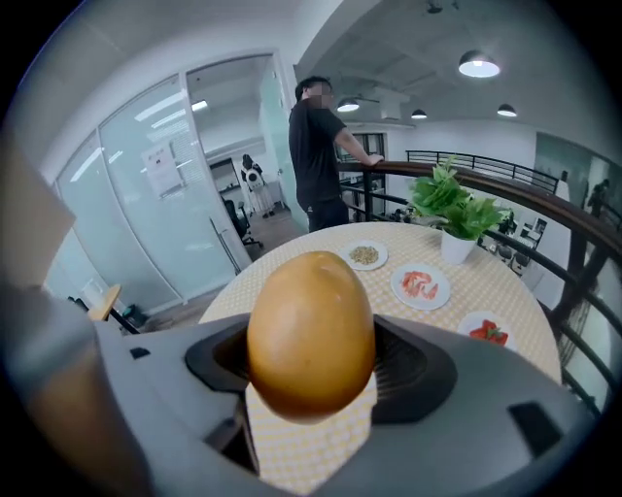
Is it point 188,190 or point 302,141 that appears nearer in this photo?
point 302,141

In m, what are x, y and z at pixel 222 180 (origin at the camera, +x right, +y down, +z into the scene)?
(-2.950, -2.045, 3.947)

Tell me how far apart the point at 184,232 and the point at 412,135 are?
26.779 feet

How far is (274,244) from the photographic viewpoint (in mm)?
2335

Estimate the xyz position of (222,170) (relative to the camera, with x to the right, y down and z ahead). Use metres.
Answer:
(-2.911, -2.322, 3.822)

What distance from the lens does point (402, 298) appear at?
308 millimetres

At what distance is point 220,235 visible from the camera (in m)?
1.380

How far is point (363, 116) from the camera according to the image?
3.811m

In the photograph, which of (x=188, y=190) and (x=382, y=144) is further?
(x=382, y=144)

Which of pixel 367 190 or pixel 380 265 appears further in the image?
pixel 367 190

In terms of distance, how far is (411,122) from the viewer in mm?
4448

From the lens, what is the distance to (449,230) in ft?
1.043

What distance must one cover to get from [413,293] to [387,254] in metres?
0.163

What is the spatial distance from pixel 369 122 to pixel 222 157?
5137 mm

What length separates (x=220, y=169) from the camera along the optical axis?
3781 mm

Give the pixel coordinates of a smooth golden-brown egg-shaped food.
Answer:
(311, 325)

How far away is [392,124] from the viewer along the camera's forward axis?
14.617 feet

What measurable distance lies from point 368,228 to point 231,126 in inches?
186.22
